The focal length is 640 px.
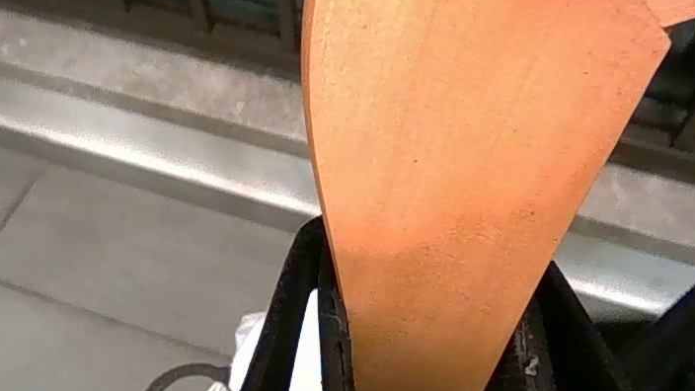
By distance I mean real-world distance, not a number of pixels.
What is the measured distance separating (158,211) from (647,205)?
76.8cm

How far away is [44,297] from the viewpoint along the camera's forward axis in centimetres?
103.0

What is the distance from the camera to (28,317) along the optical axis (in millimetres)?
1012

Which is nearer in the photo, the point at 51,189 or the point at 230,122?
the point at 230,122

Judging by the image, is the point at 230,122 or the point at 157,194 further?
the point at 157,194

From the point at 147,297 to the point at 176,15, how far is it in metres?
0.43

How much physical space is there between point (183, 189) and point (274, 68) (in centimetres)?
30.9

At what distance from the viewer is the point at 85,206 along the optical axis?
1.12m

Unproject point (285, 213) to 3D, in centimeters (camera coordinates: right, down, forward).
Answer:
(-9.8, 3.0, 103.7)

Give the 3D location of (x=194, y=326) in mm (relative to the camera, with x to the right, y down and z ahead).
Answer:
(-237, 204, 994)

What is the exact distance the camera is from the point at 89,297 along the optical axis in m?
1.03

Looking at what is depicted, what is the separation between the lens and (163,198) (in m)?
1.13

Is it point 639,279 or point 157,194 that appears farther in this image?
point 157,194

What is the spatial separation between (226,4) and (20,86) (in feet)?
1.30

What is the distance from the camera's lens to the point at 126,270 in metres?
1.05

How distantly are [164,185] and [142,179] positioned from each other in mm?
43

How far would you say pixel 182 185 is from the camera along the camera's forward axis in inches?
42.44

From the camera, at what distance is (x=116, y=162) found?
1.10 m

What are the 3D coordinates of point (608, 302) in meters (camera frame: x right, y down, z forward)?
(0.390, 0.160, 0.936)

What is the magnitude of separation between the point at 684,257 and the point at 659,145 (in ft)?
0.46

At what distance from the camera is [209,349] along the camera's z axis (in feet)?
3.19
